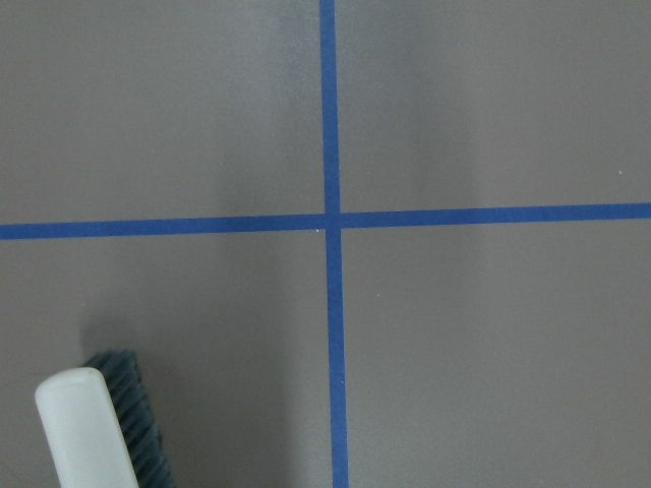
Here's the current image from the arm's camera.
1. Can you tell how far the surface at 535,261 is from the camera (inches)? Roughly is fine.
It's roughly 12 inches from the lens.
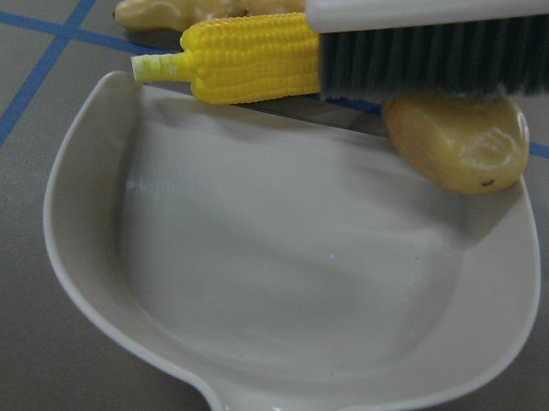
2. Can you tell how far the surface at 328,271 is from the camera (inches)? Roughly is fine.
It's roughly 8 inches from the lens.
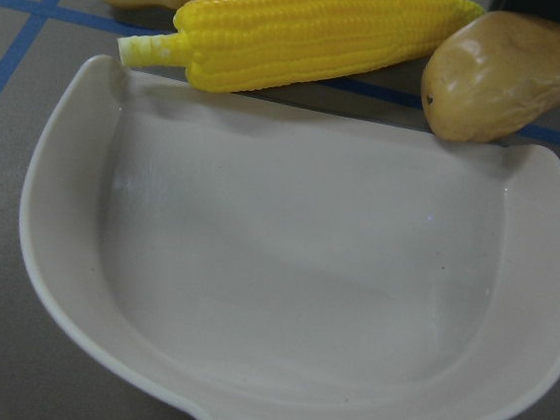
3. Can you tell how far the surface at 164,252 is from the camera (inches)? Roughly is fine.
It's roughly 8 inches from the lens.
